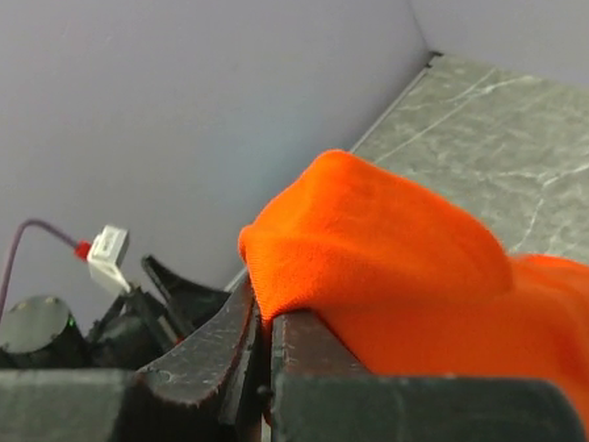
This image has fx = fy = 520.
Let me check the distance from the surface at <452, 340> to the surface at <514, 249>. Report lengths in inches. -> ~22.4 inches
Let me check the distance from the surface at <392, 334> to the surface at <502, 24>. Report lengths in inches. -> ~30.0 inches
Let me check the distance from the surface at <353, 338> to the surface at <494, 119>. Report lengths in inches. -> ~29.4 inches
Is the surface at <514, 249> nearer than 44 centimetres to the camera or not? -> Nope
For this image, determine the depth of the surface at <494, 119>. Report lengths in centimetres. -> 78.3 centimetres.
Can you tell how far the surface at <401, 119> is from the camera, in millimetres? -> Roughly 893 millimetres.
